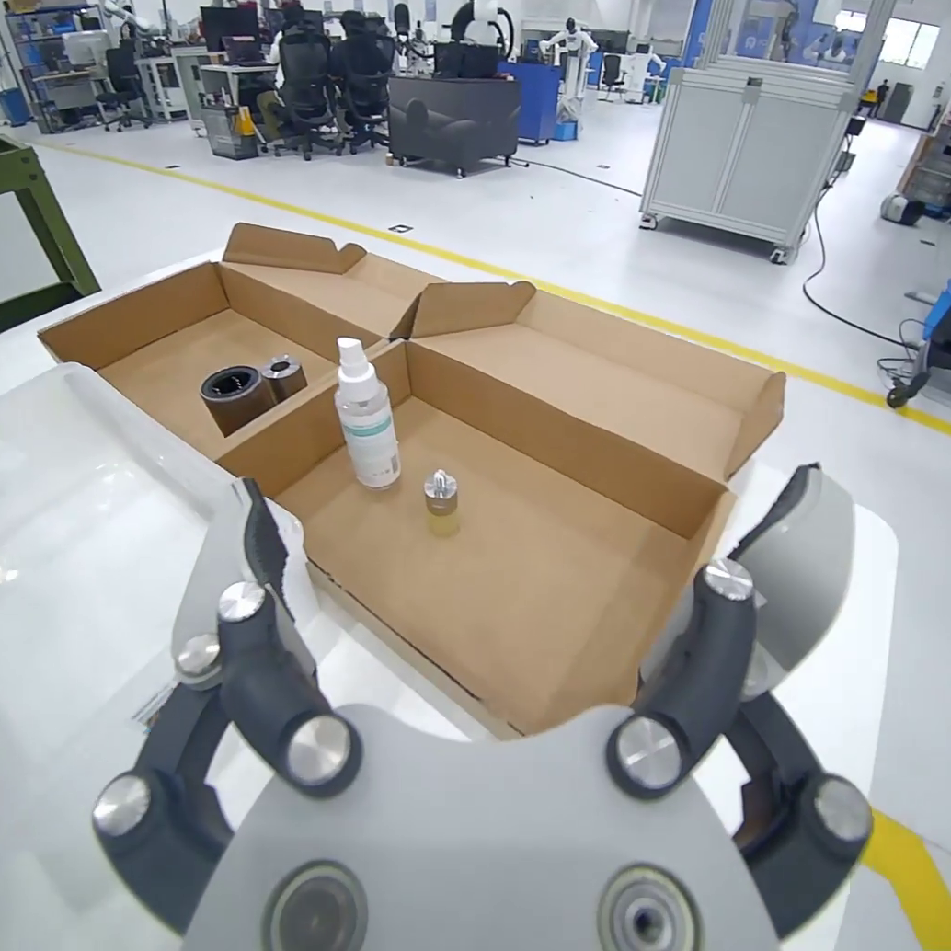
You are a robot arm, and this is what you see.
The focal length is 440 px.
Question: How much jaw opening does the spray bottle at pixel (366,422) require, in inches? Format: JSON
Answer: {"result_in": 1.5}

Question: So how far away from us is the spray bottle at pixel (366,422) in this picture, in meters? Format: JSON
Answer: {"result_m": 0.335}

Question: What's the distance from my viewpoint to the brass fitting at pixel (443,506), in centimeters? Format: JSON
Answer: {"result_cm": 34.3}

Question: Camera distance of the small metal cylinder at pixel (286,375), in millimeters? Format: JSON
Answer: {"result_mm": 414}

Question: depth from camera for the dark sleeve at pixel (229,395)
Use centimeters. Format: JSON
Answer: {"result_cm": 36.5}

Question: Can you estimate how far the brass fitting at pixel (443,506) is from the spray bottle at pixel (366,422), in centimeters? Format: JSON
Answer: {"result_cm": 8.7}

